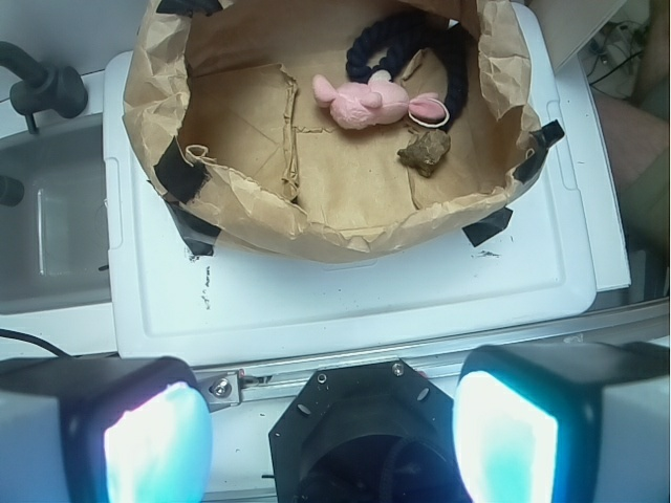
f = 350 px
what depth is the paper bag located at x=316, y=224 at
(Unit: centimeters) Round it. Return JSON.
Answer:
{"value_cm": 16}
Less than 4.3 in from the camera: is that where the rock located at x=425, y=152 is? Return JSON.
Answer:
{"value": false}
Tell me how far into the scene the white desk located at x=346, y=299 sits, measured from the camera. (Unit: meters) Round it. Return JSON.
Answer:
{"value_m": 0.28}
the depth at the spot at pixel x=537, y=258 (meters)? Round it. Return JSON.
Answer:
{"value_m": 0.28}
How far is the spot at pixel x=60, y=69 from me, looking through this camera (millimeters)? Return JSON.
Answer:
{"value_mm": 298}
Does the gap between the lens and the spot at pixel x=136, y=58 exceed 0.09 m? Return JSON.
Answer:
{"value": true}
